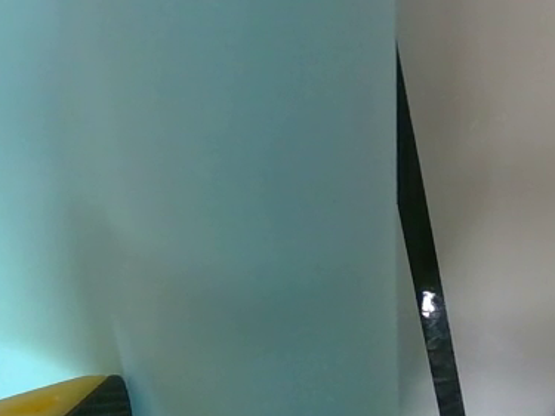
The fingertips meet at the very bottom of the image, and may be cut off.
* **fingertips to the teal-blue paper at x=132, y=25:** 27 millimetres to the left / 59 millimetres up / 2 millimetres forward.
